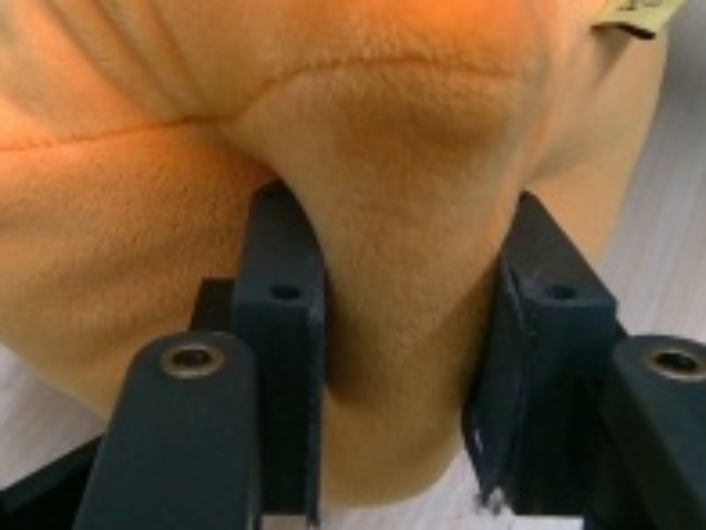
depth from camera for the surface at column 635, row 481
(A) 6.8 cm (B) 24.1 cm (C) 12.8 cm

A

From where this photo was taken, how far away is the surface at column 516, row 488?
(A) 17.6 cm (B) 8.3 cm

B

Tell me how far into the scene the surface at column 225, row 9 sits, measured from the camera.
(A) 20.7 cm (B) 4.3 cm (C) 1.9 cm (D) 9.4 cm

D

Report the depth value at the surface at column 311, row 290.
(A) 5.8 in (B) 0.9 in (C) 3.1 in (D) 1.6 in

C

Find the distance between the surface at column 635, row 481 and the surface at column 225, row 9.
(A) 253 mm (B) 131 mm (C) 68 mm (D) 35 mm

C

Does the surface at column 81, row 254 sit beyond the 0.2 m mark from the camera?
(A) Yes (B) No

B

